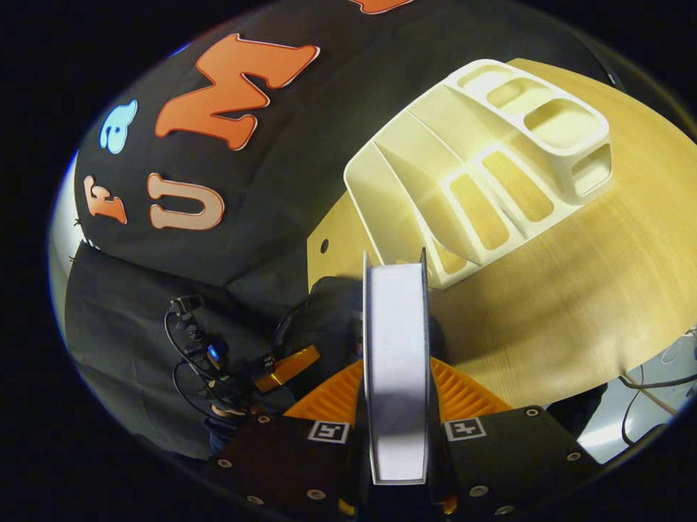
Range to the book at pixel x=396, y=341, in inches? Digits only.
4

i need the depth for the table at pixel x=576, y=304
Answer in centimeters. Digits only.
17

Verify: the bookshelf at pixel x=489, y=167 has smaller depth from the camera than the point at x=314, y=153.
Yep.

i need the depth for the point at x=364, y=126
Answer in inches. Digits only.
20

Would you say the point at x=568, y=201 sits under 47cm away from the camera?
Yep.

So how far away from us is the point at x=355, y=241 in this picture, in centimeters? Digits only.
63

